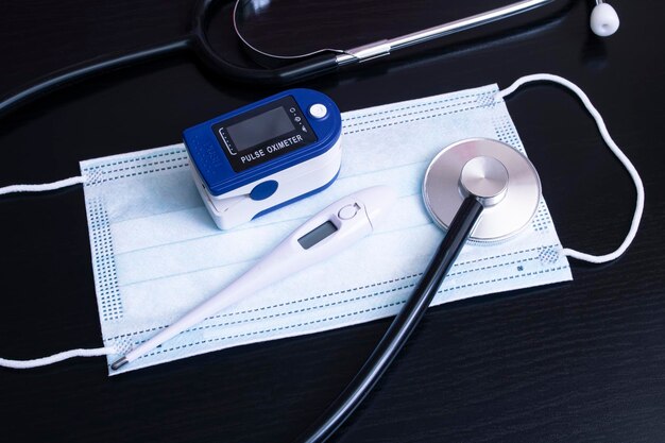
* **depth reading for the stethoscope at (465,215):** 42.8 cm
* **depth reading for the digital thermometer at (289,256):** 42.7 cm
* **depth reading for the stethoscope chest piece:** 44.1 cm
